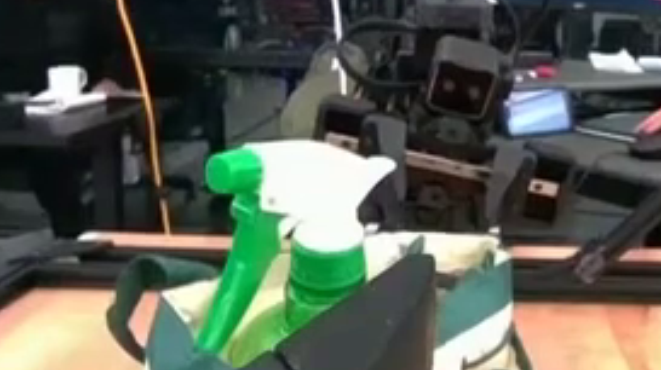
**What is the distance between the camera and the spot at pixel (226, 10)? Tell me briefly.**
Estimated at 3.64 m.

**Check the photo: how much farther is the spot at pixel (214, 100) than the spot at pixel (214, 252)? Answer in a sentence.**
The spot at pixel (214, 100) is farther by 2.84 m.

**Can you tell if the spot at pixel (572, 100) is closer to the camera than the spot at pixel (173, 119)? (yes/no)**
Yes

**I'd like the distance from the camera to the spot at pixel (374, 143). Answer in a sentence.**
It's 0.54 m away.

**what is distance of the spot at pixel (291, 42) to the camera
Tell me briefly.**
Close to 3.60 m.

